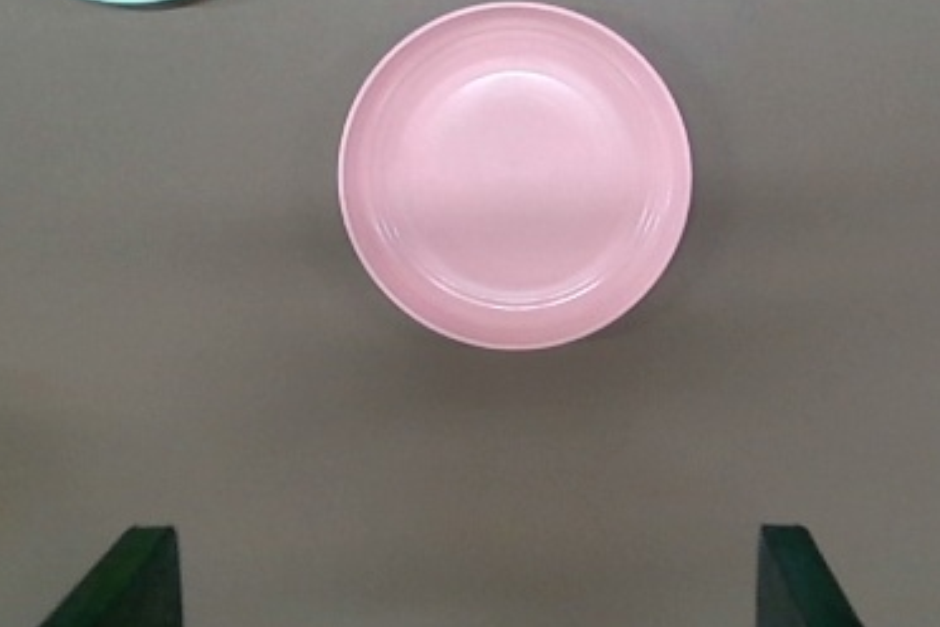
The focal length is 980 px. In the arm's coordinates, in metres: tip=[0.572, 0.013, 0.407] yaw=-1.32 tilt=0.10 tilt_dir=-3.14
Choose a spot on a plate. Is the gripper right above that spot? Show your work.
Plate: pixel (516, 173)
Where the gripper would land: (534, 150)
Error right in the picture ≈ -0.011 m
Error up in the picture ≈ -0.013 m
Picture right, in the arm's axes = (cos(yaw), sin(yaw)) = (cos(-1.32), sin(-1.32)) = (0.248, -0.969)
Picture up, in the arm's axes = (-sin(yaw), cos(yaw)) = (0.969, 0.248)
Move = error right × picture right + error up × picture up = -0.011 × (0.248, -0.969) + (-0.013) × (0.969, 0.248) = (-0.015, 0.007) m
Target = tip + move = (0.572, 0.013) + (-0.015, 0.007) = (0.557, 0.020) m
Length of the move = √((-0.015)² + 0.007²) = 0.017 m
Lined up (within 0.02 m)? 0.017 < 0.02, so yes
